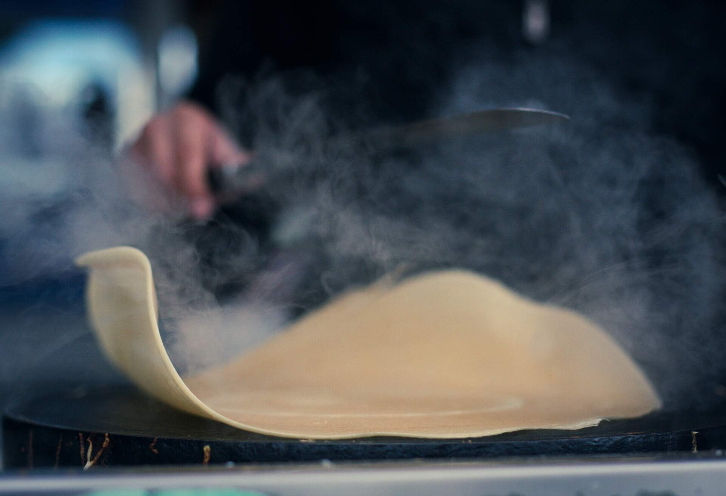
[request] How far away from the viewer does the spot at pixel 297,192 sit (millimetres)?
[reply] Roughly 733 mm
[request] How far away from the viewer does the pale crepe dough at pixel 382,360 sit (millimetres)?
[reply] Roughly 563 mm
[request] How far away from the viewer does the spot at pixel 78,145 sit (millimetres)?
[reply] Roughly 622 mm
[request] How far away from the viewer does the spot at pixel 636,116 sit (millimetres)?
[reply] Roughly 712 mm
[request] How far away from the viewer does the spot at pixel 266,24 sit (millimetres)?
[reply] Roughly 821 mm
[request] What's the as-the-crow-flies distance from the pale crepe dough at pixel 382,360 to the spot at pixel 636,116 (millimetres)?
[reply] Roughly 287 mm
